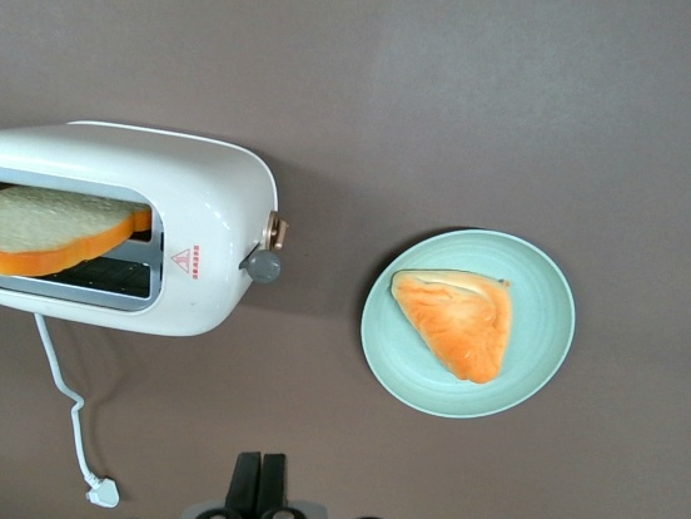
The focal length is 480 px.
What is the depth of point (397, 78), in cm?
41.2
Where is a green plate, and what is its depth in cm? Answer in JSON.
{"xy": [408, 370], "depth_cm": 50.5}
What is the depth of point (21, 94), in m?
0.458
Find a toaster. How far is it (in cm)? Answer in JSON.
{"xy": [174, 281], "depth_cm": 33.2}
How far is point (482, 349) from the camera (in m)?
0.455
